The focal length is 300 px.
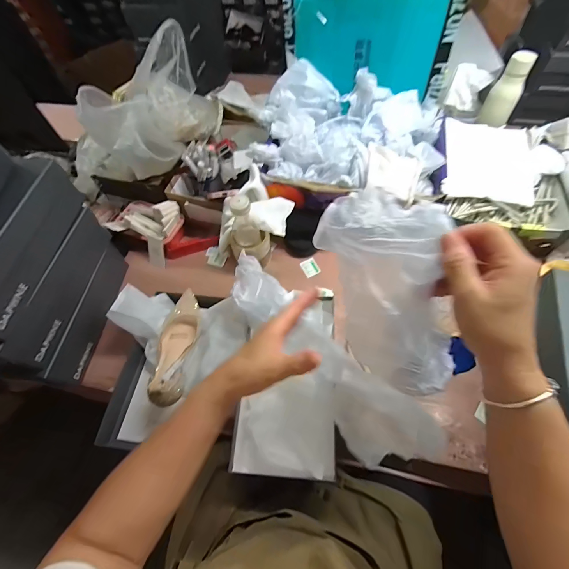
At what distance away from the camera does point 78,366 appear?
590mm

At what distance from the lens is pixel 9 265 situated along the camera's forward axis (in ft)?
1.448

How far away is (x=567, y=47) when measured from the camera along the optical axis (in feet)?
2.370

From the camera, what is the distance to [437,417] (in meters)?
0.528

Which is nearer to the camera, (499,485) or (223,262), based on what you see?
(499,485)

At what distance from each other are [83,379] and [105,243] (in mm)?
282

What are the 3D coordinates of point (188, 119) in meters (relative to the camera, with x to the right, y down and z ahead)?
(-0.239, -0.412, 0.749)

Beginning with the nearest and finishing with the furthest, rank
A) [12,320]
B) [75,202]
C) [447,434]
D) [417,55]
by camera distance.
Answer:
[12,320], [447,434], [75,202], [417,55]

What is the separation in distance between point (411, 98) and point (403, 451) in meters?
0.735

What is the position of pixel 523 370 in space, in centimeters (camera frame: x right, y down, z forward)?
(18.6, 6.7, 23.4)

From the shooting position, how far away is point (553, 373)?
0.387 meters

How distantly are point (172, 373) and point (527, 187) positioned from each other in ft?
2.714

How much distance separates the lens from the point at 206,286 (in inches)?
27.60

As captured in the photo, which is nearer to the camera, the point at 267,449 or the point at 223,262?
the point at 267,449

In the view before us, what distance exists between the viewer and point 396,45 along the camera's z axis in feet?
2.069

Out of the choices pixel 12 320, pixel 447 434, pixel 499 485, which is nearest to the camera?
pixel 499 485

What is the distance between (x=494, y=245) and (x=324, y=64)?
0.683 meters

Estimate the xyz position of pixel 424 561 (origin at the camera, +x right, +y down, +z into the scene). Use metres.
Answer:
(0.205, 0.403, 0.438)

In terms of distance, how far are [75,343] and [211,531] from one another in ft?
1.352

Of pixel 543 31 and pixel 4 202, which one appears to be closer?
pixel 4 202

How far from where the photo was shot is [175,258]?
2.427 ft

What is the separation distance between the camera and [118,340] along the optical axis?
26.59 inches

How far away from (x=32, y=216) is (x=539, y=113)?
124.6 centimetres
